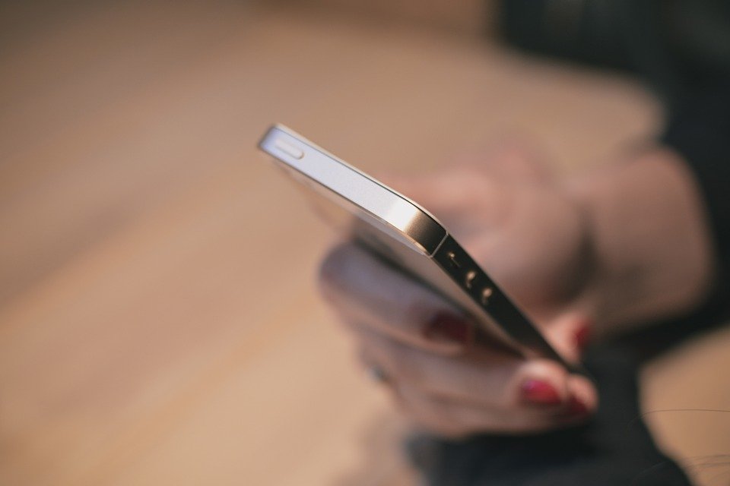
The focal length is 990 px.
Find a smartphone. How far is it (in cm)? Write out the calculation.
Location: (404, 241)
Opposite edges: (268, 131), (585, 373)
Span in the image = sqrt((585 - 268)^2 + (373 - 131)^2) = 399 px
True span: about 9.5 cm
Distance from the camera = focal length * true span / span in the image = 990 * 9.5 / 399 = 23.6 cm
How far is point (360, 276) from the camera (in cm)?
29.8
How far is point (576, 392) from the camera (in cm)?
29.2
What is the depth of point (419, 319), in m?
0.281
